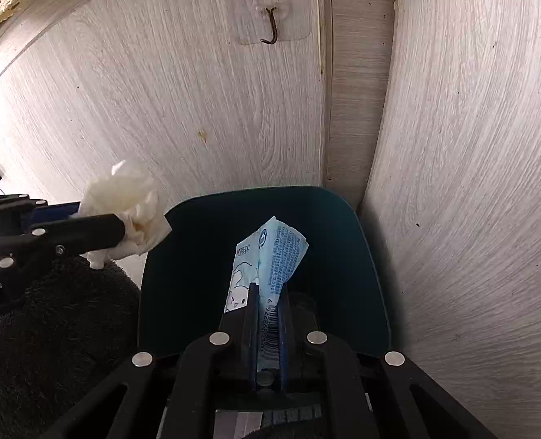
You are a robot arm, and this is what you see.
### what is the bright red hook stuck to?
the hook is dark, not red, and it's on the wood-grain panel

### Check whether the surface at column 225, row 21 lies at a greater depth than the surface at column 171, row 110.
no

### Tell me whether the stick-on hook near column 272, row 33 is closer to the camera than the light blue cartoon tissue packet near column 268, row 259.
no

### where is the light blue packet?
the light blue packet is in the dark teal bin.

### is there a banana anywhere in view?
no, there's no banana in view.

